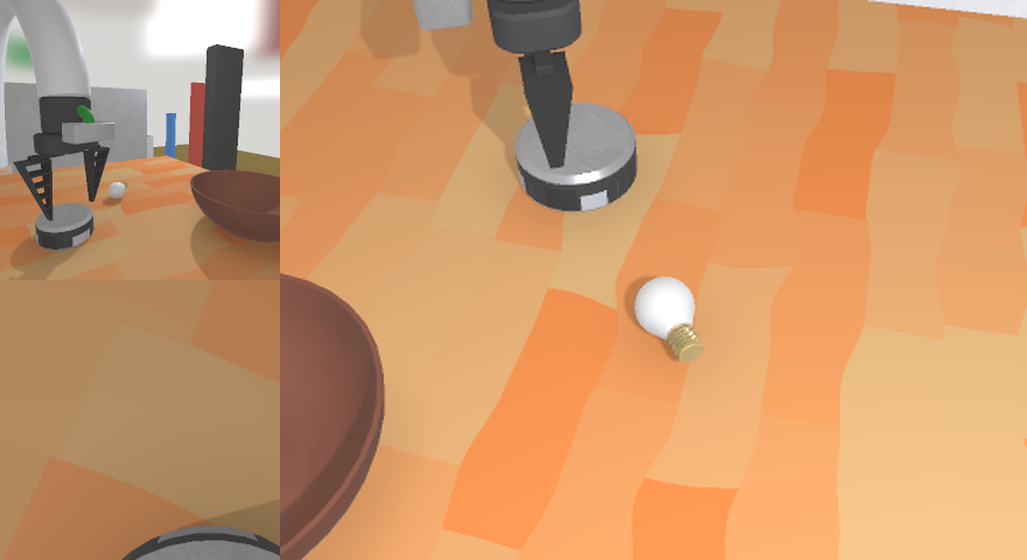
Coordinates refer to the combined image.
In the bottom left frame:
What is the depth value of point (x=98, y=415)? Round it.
about 16cm
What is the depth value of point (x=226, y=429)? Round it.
about 15cm
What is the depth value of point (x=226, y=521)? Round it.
about 15cm
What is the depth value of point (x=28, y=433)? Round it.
about 16cm
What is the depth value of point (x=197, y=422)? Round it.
about 15cm
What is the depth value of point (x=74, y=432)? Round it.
about 16cm
